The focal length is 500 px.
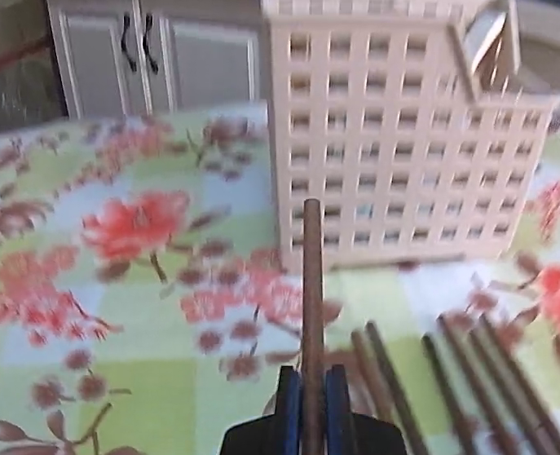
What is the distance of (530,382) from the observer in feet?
0.715

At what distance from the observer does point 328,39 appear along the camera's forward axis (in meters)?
0.202

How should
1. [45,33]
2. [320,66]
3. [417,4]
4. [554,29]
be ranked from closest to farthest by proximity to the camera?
1. [320,66]
2. [417,4]
3. [554,29]
4. [45,33]

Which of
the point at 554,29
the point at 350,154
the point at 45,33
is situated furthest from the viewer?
the point at 45,33

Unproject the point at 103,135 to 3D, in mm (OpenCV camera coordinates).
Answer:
(-163, -85, 439)

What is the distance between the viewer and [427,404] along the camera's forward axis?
0.700ft

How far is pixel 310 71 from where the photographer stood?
0.691 ft

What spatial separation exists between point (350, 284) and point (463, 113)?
0.112 m

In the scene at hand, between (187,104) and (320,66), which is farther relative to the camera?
(187,104)

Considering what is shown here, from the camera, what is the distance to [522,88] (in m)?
0.253

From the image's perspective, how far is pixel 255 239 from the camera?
0.313 meters

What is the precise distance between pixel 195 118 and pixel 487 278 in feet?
0.977

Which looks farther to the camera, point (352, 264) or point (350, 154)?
point (352, 264)

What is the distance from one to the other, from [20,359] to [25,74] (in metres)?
1.340

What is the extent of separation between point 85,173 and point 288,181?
0.216 metres

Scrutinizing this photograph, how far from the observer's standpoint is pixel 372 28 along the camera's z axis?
7.84 inches

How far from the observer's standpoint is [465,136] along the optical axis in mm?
235

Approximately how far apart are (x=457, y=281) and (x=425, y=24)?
14.9 cm

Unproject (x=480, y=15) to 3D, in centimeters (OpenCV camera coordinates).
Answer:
(11.8, -12.9, 26.7)

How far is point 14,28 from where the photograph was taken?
1.218 metres

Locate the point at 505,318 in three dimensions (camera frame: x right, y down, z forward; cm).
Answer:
(12.3, 4.9, 25.2)

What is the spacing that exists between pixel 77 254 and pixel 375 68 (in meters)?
0.214

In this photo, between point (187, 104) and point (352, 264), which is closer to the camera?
point (352, 264)
